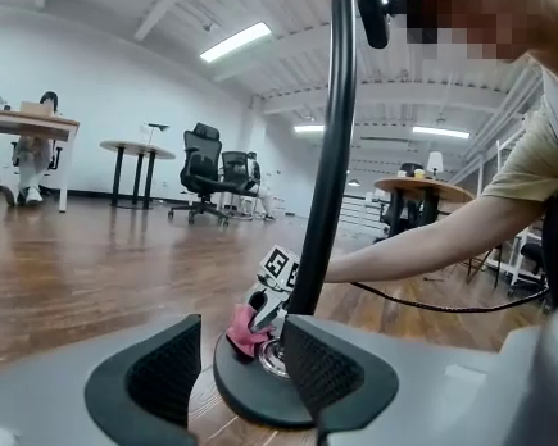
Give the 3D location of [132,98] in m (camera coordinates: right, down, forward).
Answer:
(-2.162, -1.970, 2.123)

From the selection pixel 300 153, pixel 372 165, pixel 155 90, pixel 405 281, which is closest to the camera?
pixel 405 281

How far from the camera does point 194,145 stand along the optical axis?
196.2 centimetres

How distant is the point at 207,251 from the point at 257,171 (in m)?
2.299

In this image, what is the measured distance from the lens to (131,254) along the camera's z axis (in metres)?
0.679

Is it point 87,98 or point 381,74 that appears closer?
point 87,98

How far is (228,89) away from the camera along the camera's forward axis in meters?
3.608

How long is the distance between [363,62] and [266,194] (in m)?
2.824

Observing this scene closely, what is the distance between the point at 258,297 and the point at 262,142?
474.8 cm

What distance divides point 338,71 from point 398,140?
5757mm

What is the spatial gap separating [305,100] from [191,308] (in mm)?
4533

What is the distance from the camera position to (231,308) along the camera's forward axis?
20.57 inches

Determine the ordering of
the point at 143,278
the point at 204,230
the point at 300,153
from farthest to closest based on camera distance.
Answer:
the point at 300,153, the point at 204,230, the point at 143,278

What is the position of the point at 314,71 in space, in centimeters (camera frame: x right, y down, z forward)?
(77.4, -285.0, 313.4)

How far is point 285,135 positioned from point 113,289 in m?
5.628

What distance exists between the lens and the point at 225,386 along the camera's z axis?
0.825 ft

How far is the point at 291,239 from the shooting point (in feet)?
6.173

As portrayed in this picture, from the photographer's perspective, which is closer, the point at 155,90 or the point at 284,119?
the point at 155,90

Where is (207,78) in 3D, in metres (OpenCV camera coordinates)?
(-1.313, -2.882, 3.108)

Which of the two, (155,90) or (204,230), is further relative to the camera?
(155,90)

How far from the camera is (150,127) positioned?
2.149 m

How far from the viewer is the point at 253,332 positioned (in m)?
0.376

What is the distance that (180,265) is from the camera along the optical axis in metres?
0.714
